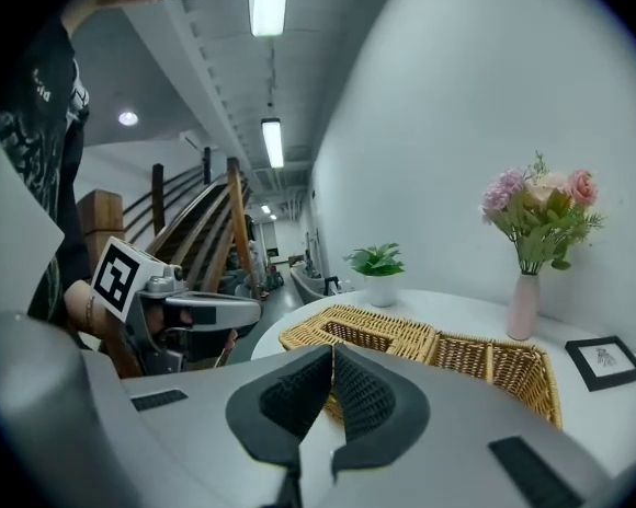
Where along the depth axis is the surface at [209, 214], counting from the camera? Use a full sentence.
The depth of the surface at [209, 214] is 148 centimetres.

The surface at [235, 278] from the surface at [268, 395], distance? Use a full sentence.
In the real scene, the surface at [235, 278] and the surface at [268, 395] are separated by 201 centimetres, point to point.

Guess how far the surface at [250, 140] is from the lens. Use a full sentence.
From the look of it, the surface at [250, 140] is 234 centimetres from the camera.

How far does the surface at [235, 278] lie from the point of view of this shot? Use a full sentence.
The surface at [235, 278] sits 182 centimetres from the camera.

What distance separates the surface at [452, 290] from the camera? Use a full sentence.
The surface at [452, 290] appears at a camera distance of 47 centimetres.

